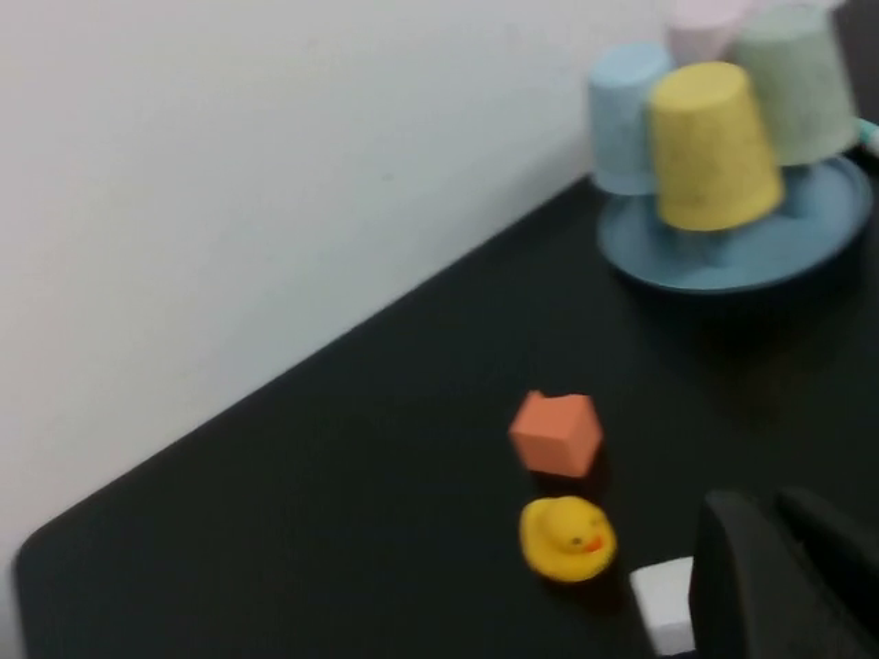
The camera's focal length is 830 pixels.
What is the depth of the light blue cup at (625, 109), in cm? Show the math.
Real size ≈ 10.3 cm
Opposite edges: (613, 192), (635, 44)
Size in the image = √((635 − 613)² + (192 − 44)²) = 150 px
Distance = focal length × real size ÷ size in the image = 830 × 10.3 ÷ 150 = 57.0 cm
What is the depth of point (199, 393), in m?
0.668
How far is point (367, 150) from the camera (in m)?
0.649
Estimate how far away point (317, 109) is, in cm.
61.3
